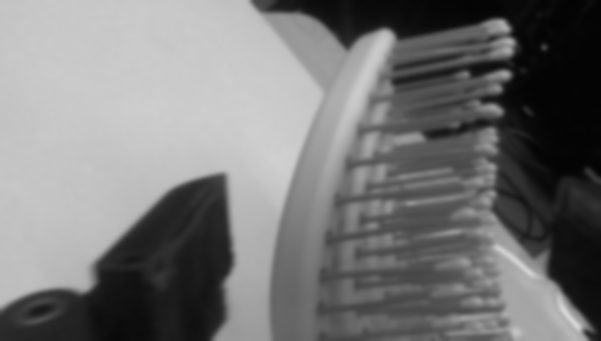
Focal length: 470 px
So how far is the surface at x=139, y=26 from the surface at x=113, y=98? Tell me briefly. Close to 7.7 centimeters.
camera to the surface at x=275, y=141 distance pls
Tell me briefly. It's roughly 31.2 centimeters from the lens.
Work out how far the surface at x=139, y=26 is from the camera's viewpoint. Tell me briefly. It's roughly 33.5 centimeters from the lens.
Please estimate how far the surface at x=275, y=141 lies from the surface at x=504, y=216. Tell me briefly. Close to 137.5 centimeters.
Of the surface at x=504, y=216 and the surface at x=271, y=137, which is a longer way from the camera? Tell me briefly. The surface at x=504, y=216 is farther.
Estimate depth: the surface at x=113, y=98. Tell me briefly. Depth: 28.3 centimeters.
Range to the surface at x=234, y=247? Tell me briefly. Its depth is about 24.6 centimeters.
